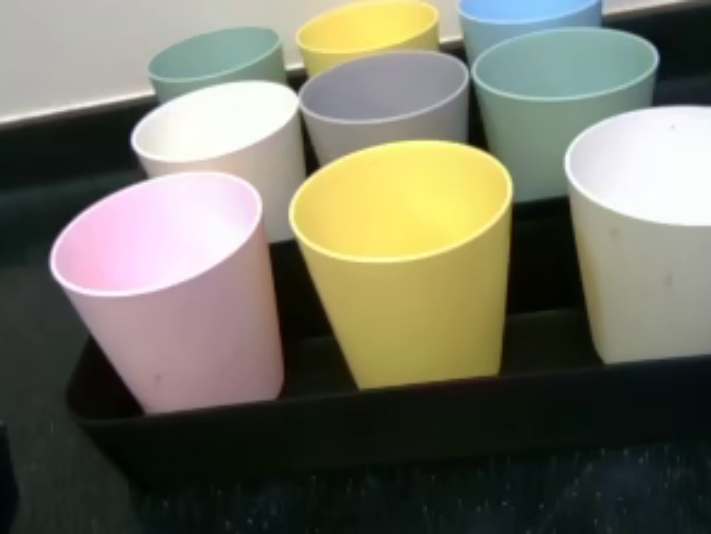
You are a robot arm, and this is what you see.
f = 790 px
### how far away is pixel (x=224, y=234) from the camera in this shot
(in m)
0.295 m

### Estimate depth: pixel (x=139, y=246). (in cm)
29.4 cm

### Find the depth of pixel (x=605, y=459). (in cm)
27.0 cm

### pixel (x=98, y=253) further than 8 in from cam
Yes

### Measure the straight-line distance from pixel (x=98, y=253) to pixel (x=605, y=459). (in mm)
190 mm

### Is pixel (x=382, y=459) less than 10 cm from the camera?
No

